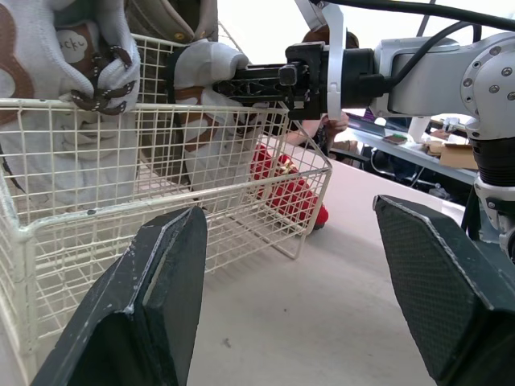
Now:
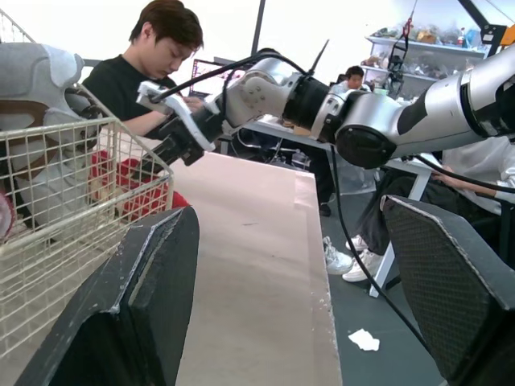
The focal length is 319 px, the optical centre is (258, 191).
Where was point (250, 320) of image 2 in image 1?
[383, 331]
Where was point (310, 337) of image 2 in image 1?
hidden
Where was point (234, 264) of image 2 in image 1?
[369, 273]
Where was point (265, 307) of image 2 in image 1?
[400, 324]
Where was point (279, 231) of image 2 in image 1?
hidden
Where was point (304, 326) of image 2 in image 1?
hidden
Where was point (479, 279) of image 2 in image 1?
on the gripper
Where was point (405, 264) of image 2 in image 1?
on the gripper
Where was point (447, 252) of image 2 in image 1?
on the gripper
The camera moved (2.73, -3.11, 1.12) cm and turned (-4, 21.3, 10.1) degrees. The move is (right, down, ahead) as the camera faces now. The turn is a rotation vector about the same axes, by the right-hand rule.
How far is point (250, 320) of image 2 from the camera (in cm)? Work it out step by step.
In image 1: (383, 331)
Lens distortion: small
Without the rotation = (383, 331) rotated by (4, -21.3, -10.1) degrees = (276, 284)
Shift in y = 284 - 320 = -36 px
Pixels from centre = 284 - 191 = 93 px
Depth = (focal length * move down - pixels from centre * move ahead) / shift = (319 * (-3.11) - 93 * 1.12) / (-36) = (-992.09 - 104.16) / (-36) = -1096.25 / (-36) = 30.5 cm
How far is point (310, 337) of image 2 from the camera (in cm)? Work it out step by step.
In image 1: hidden, so can't triangulate
Estimated depth ~ 30.0 cm
